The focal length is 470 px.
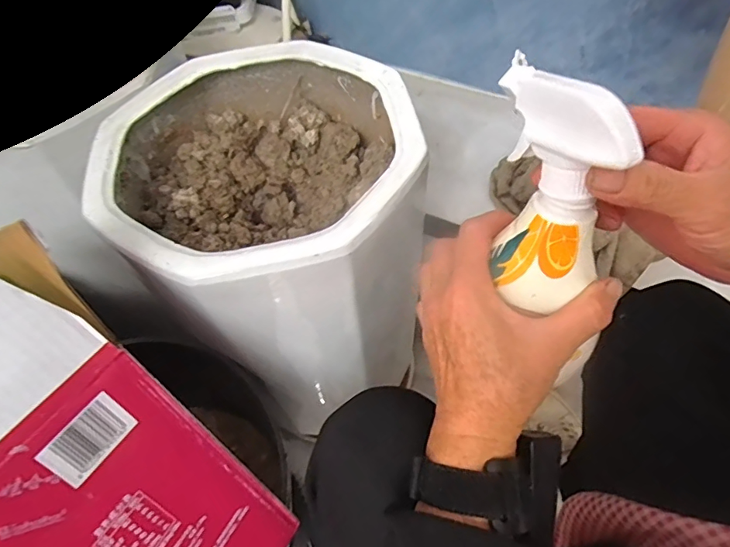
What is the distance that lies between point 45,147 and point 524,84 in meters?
0.42

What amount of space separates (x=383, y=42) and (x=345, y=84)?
13.77 inches

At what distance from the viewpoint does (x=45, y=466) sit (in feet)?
0.84

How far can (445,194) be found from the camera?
67.7cm

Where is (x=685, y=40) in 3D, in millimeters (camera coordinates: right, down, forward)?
(399, -290, 587)

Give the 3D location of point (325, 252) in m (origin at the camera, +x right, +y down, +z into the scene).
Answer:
(-0.029, -0.015, 0.338)

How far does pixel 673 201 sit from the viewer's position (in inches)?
8.72

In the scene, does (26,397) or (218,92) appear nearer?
(26,397)

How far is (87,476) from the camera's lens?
0.27 meters

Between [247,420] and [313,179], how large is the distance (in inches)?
11.97

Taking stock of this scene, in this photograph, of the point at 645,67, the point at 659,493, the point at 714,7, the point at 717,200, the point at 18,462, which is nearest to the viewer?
the point at 717,200

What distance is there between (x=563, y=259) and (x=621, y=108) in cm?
8.1

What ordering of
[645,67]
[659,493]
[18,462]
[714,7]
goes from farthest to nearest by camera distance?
[645,67]
[714,7]
[659,493]
[18,462]

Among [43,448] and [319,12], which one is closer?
[43,448]

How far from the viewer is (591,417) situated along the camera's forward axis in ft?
1.68

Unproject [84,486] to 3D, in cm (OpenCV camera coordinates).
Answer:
(-16.0, 12.2, 26.9)

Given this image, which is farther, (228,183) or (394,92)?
(228,183)

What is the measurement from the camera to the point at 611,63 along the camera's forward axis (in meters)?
0.63

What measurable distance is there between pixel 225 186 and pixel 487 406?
0.35 metres

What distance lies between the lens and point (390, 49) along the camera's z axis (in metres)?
0.80

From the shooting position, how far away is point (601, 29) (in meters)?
0.62

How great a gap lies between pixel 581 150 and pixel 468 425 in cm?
15.0

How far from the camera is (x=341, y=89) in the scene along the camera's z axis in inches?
20.32
